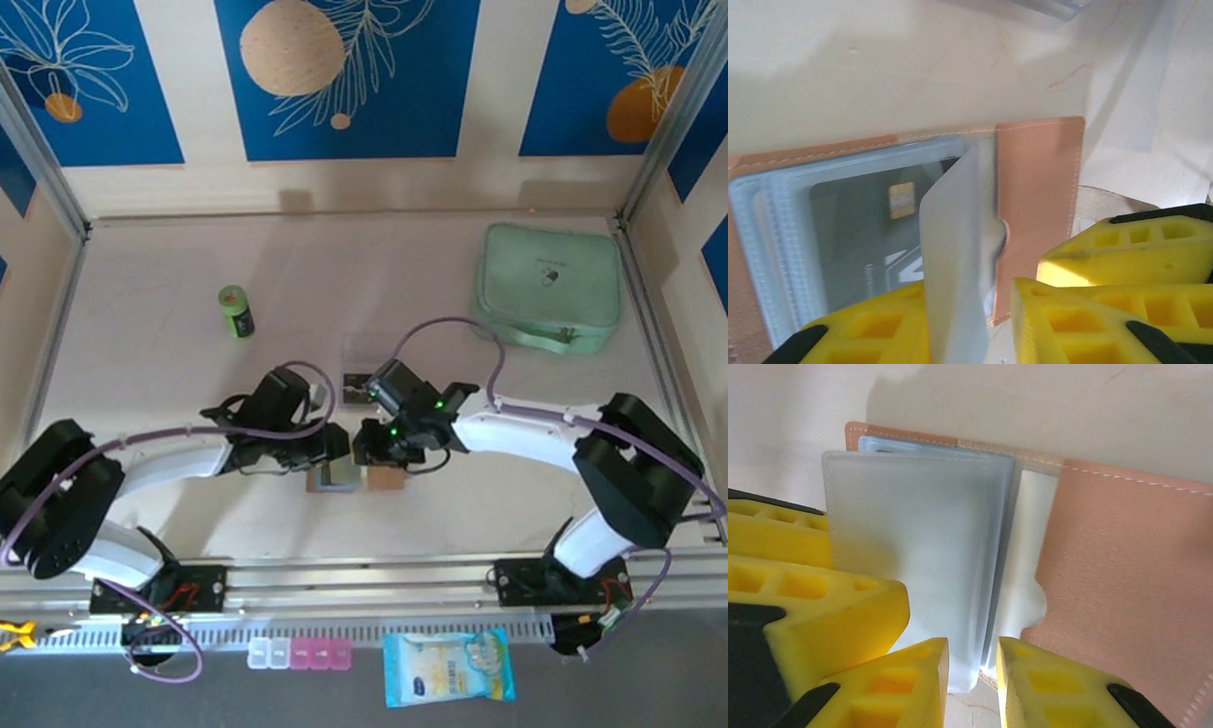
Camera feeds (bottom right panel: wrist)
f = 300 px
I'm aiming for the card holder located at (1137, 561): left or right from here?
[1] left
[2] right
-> 2
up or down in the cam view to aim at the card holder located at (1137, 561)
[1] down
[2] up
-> 2
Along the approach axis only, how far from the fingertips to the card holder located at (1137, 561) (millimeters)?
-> 8 mm.
